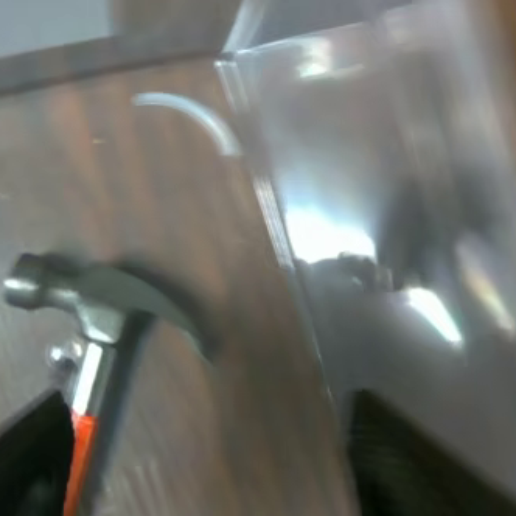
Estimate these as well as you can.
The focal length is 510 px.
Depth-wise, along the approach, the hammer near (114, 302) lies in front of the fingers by 73 mm.
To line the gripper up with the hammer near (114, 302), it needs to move 32 mm left.
